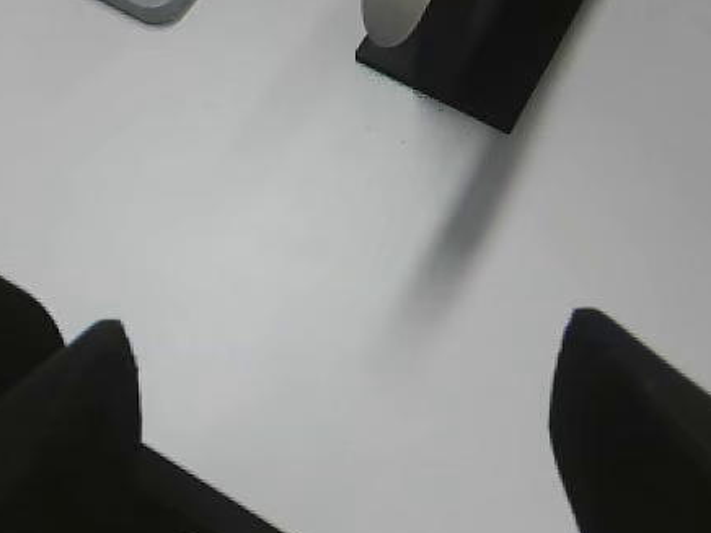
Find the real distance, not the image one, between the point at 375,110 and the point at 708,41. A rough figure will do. Approximately 16 centimeters
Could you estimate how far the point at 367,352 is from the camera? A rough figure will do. Approximately 31 centimeters
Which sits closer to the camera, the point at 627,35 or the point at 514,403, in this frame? The point at 514,403
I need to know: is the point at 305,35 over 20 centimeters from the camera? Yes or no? Yes
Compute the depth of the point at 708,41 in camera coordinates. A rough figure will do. Approximately 36 centimeters
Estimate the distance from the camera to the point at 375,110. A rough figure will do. Approximately 35 centimeters
